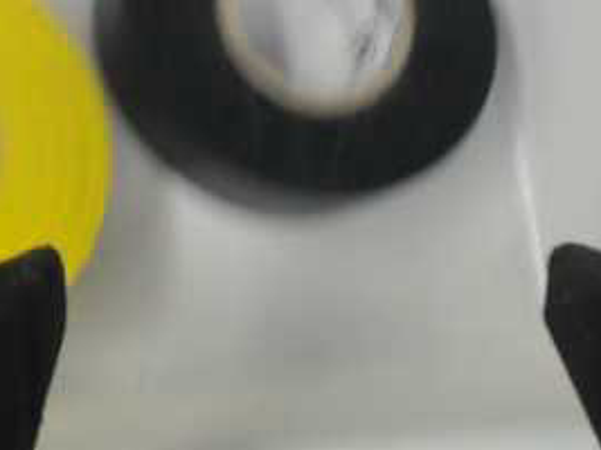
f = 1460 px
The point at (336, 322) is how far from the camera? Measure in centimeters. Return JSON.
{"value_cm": 26.7}
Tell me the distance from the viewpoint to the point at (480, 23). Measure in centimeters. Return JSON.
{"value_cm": 26.9}
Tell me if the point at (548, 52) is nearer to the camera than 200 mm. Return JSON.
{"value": false}
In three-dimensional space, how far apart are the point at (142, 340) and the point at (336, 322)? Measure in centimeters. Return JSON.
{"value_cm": 3.7}
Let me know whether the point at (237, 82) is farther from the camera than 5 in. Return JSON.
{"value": true}
